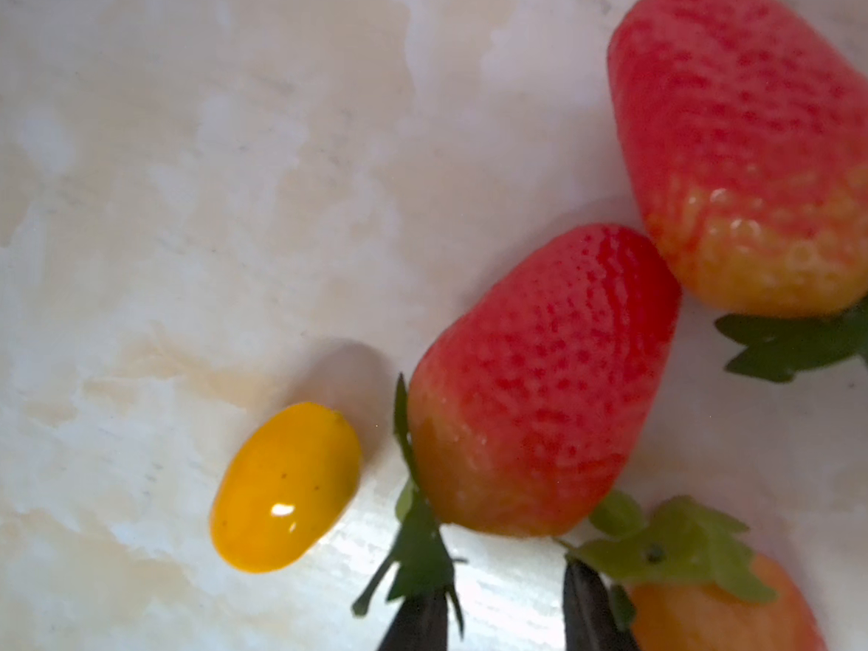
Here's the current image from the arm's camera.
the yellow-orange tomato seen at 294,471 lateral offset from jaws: left by 43 mm
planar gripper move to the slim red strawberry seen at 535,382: right by 4 mm, up by 40 mm
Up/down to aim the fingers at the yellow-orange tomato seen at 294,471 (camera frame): up
